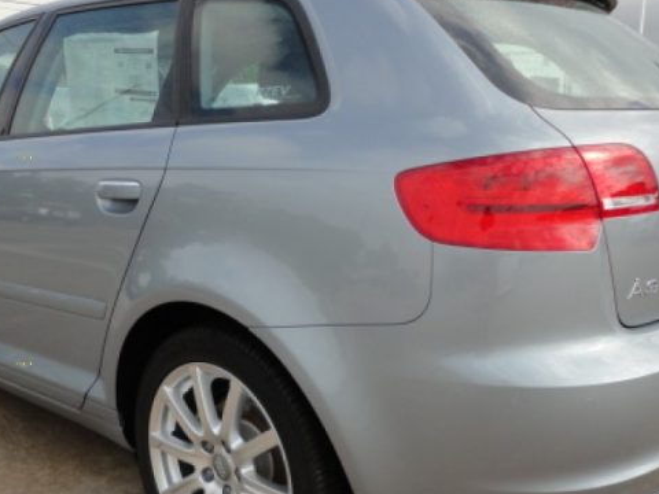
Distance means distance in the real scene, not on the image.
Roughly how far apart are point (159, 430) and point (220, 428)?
0.89 feet

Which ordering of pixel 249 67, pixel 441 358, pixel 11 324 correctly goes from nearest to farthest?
pixel 441 358 → pixel 249 67 → pixel 11 324

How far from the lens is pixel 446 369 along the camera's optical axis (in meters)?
1.67

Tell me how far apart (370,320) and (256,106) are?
694mm

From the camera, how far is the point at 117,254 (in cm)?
228

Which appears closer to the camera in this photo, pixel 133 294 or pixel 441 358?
pixel 441 358

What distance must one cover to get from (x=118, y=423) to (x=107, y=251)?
54 centimetres

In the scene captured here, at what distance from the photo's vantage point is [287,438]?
190 cm

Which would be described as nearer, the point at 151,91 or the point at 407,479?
the point at 407,479

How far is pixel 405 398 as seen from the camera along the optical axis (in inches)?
67.5

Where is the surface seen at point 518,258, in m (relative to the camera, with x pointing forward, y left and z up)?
(1.64, -0.37, -0.02)

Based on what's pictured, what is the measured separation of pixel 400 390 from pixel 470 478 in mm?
236

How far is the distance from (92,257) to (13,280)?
0.51 metres

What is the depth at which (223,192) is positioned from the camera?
203cm

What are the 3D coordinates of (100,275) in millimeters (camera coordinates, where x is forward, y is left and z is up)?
(2343, 665, -82)

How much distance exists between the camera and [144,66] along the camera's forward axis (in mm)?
2480

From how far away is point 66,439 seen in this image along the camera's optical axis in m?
3.21

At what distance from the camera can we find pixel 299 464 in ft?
6.18

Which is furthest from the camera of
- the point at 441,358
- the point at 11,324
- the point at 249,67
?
the point at 11,324

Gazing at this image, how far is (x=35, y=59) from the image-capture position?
2.87 meters

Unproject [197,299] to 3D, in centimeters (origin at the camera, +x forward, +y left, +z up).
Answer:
(203, 33, -13)

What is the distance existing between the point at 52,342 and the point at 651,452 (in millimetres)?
1805
